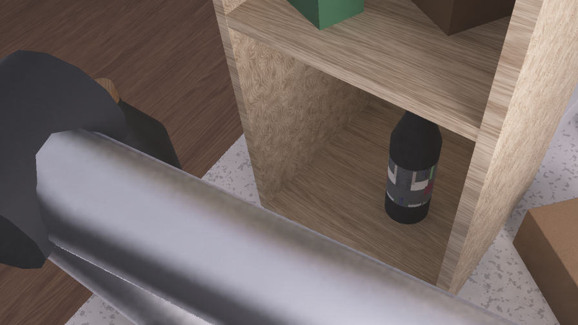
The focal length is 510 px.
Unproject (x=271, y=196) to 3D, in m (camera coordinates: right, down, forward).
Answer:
(-0.025, 0.049, 0.728)

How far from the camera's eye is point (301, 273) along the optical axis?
27.1 centimetres

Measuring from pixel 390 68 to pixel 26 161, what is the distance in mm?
276

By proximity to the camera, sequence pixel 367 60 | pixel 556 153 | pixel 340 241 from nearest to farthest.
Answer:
1. pixel 367 60
2. pixel 340 241
3. pixel 556 153

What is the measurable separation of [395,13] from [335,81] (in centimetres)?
25.7

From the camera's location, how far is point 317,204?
719 mm

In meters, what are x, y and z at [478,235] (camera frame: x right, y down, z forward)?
(0.197, 0.076, 0.526)

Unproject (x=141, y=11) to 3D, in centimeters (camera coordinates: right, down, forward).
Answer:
(-73.7, -75.3, 253.2)

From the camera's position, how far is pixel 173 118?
2014 millimetres

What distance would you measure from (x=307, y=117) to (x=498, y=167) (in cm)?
32.8

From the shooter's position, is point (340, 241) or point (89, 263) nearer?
point (89, 263)

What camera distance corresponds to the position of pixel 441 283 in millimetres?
541

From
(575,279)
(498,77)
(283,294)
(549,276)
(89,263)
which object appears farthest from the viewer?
(549,276)

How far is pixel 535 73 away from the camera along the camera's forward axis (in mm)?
354

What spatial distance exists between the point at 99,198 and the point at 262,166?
38.8cm

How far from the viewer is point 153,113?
2.045 m

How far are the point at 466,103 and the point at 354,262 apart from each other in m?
0.171

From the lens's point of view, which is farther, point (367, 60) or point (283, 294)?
point (367, 60)

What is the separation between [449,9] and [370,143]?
378 millimetres

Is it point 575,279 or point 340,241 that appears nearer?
point 575,279

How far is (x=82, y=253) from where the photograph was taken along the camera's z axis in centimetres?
29.9

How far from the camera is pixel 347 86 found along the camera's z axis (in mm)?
753

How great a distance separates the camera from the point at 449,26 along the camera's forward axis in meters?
0.427
